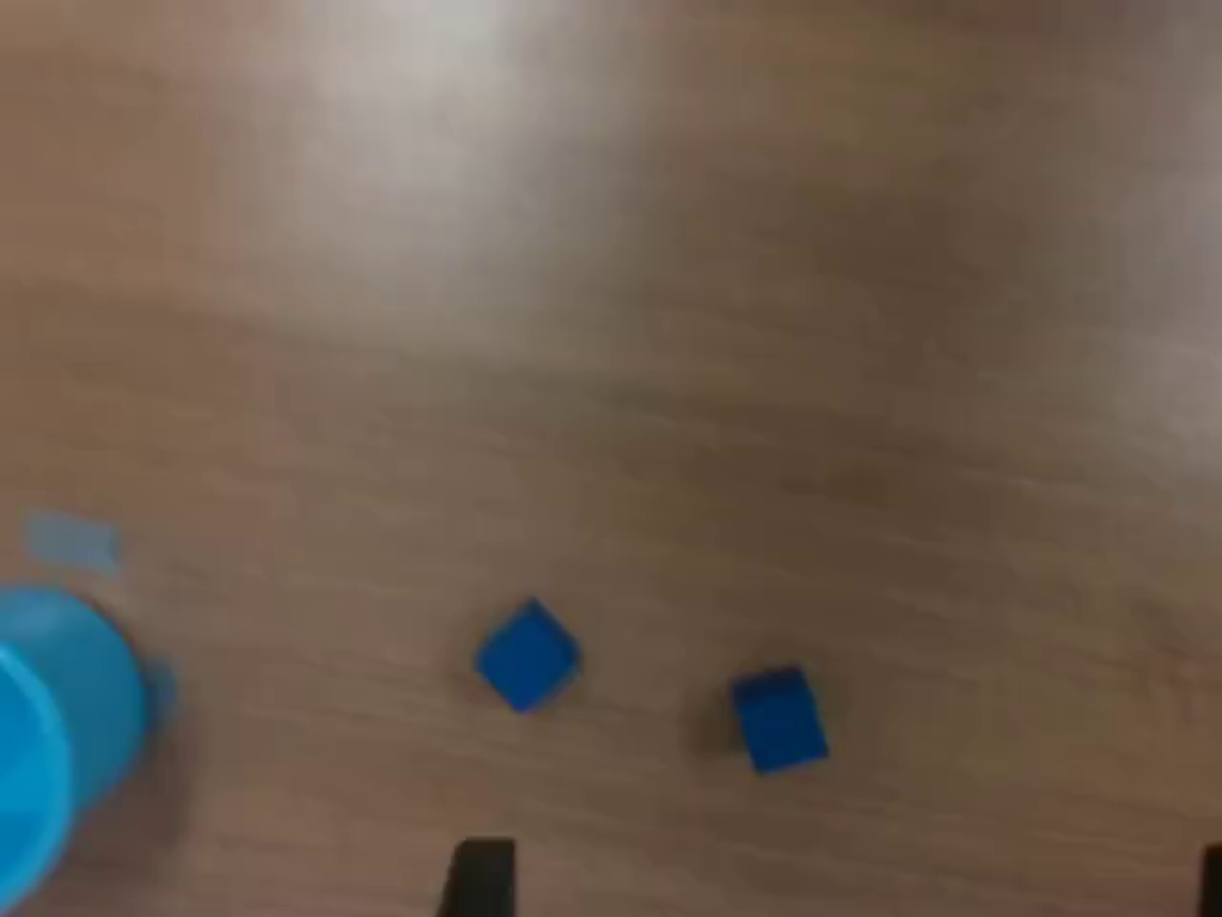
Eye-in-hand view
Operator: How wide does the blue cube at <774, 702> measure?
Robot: 2.6 centimetres
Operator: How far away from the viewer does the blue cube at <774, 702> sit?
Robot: 38.5 centimetres
